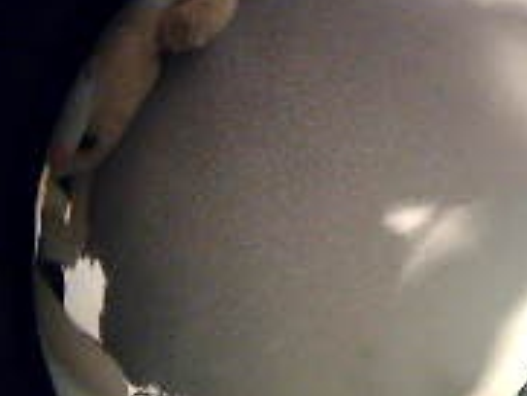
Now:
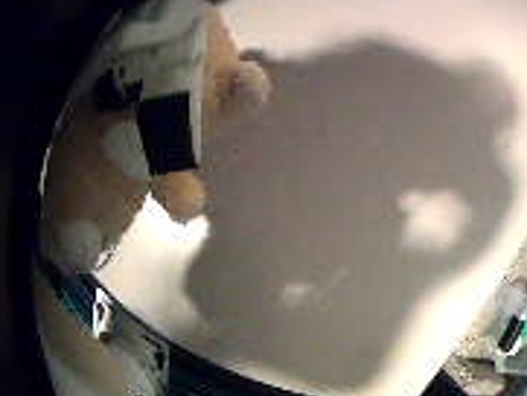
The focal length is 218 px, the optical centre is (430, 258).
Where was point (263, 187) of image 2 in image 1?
[268, 330]
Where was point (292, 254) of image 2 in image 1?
out of view
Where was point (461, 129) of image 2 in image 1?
out of view
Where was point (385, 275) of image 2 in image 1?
out of view
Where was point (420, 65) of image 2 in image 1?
[513, 115]
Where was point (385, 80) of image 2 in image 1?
[467, 138]
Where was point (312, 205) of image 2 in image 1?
[348, 346]
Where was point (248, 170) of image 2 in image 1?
[238, 304]
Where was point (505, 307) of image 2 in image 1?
hidden
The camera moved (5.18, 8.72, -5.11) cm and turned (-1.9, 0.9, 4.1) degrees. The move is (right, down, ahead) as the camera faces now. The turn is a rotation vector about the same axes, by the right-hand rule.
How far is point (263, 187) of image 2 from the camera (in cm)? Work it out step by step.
Same point in image 1: (268, 330)
Lens distortion: too large to triangulate
Estimated depth: about 13.3 cm
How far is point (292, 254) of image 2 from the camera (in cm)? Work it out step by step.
Same point in image 1: out of view, so can't triangulate
Estimated depth: about 15.7 cm
